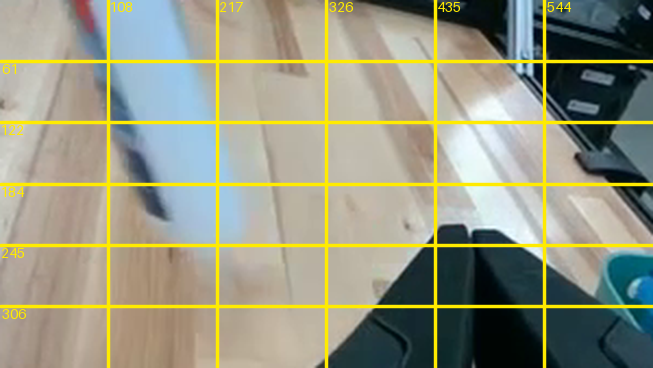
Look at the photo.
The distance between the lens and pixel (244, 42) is 580 millimeters.
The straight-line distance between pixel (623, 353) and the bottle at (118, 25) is 196 millimeters.
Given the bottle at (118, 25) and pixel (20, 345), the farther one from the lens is pixel (20, 345).
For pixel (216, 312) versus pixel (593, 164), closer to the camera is pixel (216, 312).
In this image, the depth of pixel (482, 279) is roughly 87 millimeters.
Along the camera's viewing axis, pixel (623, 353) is 64 millimeters out.
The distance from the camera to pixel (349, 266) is 372 millimeters.
